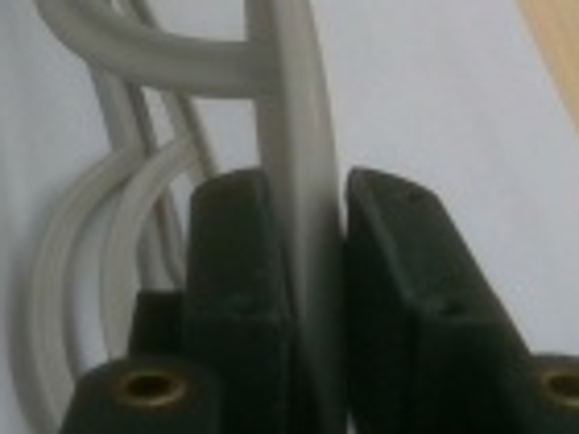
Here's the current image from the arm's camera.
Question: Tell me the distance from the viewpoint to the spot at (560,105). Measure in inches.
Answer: 16.4

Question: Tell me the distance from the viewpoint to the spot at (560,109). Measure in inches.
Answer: 16.4

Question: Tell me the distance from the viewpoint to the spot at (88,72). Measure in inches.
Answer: 11.9

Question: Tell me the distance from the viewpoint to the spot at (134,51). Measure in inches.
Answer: 4.8

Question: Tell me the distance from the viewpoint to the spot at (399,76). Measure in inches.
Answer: 14.9

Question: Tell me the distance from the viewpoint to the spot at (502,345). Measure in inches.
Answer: 3.0

